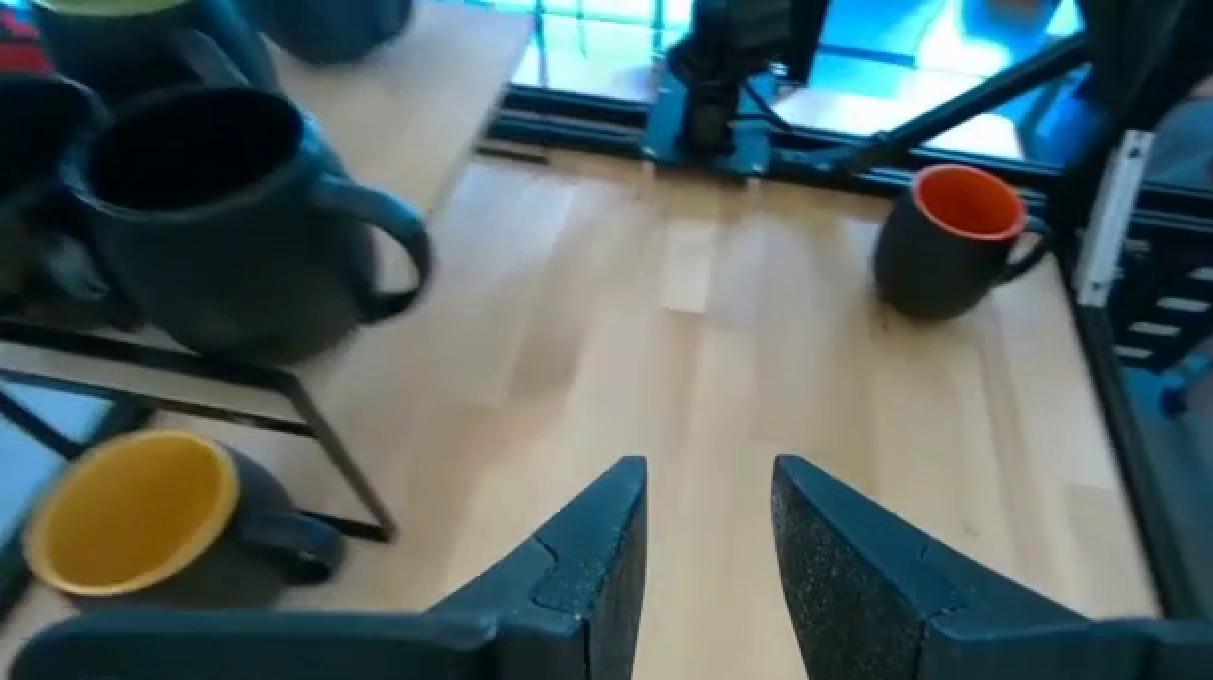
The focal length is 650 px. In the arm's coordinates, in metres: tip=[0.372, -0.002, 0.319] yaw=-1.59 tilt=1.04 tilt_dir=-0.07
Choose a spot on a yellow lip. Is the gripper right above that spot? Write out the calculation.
Yellow lip: pixel (131, 519)
Spot straight below the gripper: below the image
Error right in the image ~ -0.270 m
Error up in the image ~ 0.100 m
Image right, in the arm's axes = (cos(yaw), sin(yaw)) = (cos(-1.59), sin(-1.59)) = (-0.019, -1.000)
Image up, in the arm's axes = (-sin(yaw), cos(yaw)) = (1.000, -0.019)
Move = error right * image right + error up * image up = -0.270 * (-0.019, -1.000) + 0.100 * (1.000, -0.019) = (0.105, 0.268) m
New position = tip + move = (0.372, -0.002) + (0.105, 0.268) = (0.477, 0.266) m
Distance to move = sqrt(0.105**2 + 0.268**2) = 0.288 m
Lined up (within 0.02 m)? 0.288 >= 0.02, so no
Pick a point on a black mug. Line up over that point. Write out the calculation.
Black mug: pixel (233, 217)
Spot straight below the gripper: below the image
Error right in the image ~ -0.158 m
Error up in the image ~ 0.137 m
Image right, in the arm's axes = (cos(yaw), sin(yaw)) = (cos(-1.59), sin(-1.59)) = (-0.019, -1.000)
Image up, in the arm's axes = (-sin(yaw), cos(yaw)) = (1.000, -0.019)
Move = error right * image right + error up * image up = -0.158 * (-0.019, -1.000) + 0.137 * (1.000, -0.019) = (0.140, 0.155) m
New position = tip + move = (0.372, -0.002) + (0.140, 0.155) = (0.512, 0.153) m
Distance to move = sqrt(0.140**2 + 0.155**2) = 0.209 m
Lined up before moving (within 0.02 m)? 0.209 >= 0.02, so no
